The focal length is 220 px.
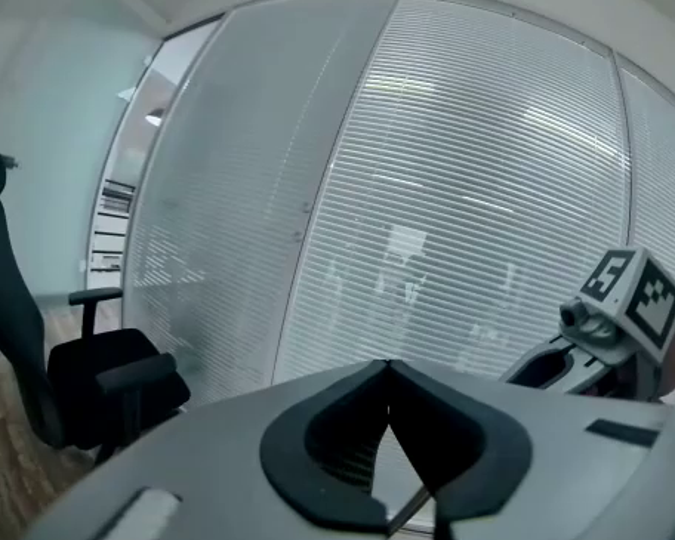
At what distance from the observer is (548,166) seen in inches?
19.04

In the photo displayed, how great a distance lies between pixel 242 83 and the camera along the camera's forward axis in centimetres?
85.1

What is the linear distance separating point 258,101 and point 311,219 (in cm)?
62.4

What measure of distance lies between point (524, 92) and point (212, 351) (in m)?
1.613

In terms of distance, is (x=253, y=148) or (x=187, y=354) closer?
(x=253, y=148)

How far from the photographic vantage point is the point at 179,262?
956 mm

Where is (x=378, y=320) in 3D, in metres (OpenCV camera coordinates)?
(0.124, 0.159, 0.681)

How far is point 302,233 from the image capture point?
74.6 cm

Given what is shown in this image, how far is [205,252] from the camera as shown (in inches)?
35.45

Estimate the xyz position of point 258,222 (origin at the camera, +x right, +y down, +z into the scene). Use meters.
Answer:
(-0.294, -0.170, 0.809)

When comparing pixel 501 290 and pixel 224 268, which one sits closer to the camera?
pixel 501 290

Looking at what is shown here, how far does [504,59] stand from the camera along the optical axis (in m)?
0.491

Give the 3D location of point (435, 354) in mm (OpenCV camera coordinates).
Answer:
(295, 268, 626)

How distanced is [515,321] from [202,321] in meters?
1.188

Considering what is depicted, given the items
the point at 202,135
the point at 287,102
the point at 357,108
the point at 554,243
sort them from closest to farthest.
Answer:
1. the point at 554,243
2. the point at 357,108
3. the point at 287,102
4. the point at 202,135

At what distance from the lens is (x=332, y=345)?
2.402ft

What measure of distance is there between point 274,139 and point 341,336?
766mm

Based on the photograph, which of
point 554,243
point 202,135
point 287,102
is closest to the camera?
point 554,243

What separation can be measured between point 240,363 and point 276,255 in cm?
46.3

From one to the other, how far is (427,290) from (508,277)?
25.9 cm

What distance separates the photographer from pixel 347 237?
0.706 meters

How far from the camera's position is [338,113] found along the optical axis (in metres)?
0.704

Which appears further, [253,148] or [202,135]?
[202,135]
